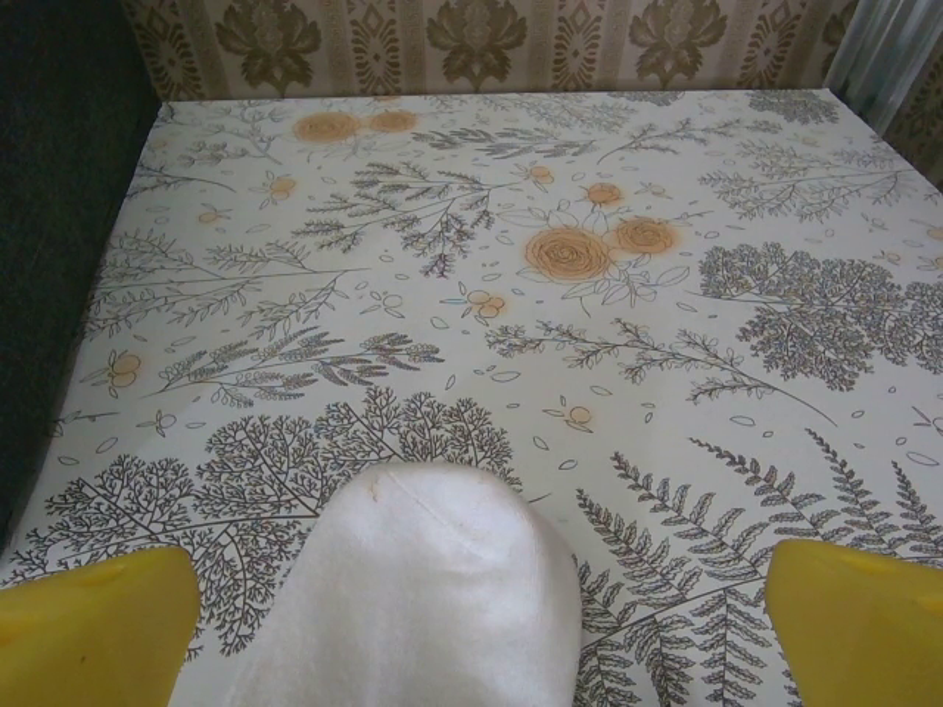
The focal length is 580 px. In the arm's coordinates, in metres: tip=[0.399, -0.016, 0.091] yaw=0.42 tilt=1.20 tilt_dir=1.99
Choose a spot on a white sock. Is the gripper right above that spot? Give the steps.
White sock: pixel (430, 592)
Spot straight below the gripper: (481, 694)
Error right in the picture ≈ -0.015 m
Error up in the picture ≈ 0.026 m
Picture right, in the arm's axes = (cos(yaw), sin(yaw)) = (cos(0.42), sin(0.42)) = (0.913, 0.408)
Picture up, in the arm's axes = (-sin(yaw), cos(yaw)) = (-0.408, 0.913)
Move = error right × picture right + error up × picture up = -0.015 × (0.913, 0.408) + 0.026 × (-0.408, 0.913) = (-0.024, 0.018) m
New position = tip + move = (0.399, -0.016) + (-0.024, 0.018) = (0.375, 0.002) m
Distance to move = √((-0.024)² + 0.018²) = 0.030 m
Lined up (within 0.02 m)? 0.030 ≥ 0.02, so no
